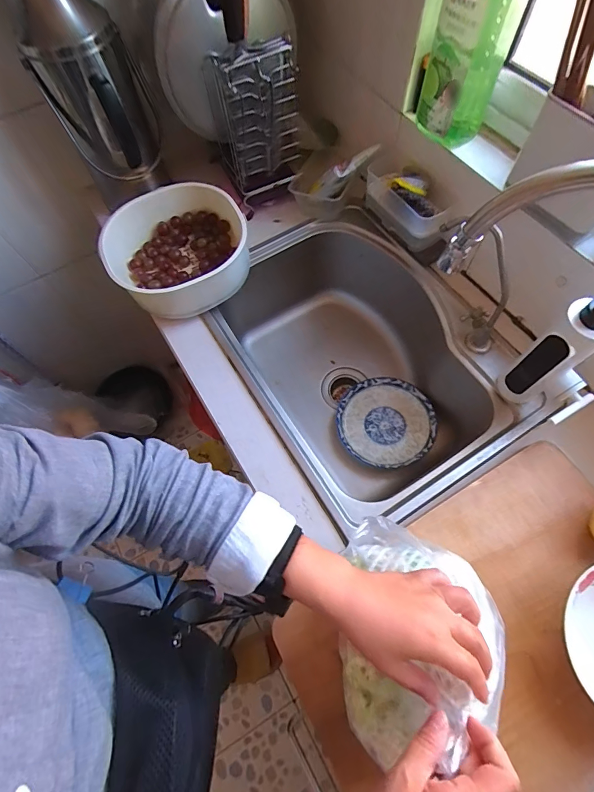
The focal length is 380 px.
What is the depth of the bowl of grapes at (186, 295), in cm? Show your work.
Edges: (97, 249), (248, 249)
True span: about 27.7 cm
Span in pixels = 248 - 97 = 151 px
Distance from the camera = focal length * true span / span in pixels = 380 * 27.7 / 151 = 69.7 cm
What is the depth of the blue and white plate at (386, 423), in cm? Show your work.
Edges: (335, 424), (438, 424)
True span: about 21.4 cm
Span in pixels = 438 - 335 = 103 px
Distance from the camera = focal length * true span / span in pixels = 380 * 21.4 / 103 = 79.0 cm
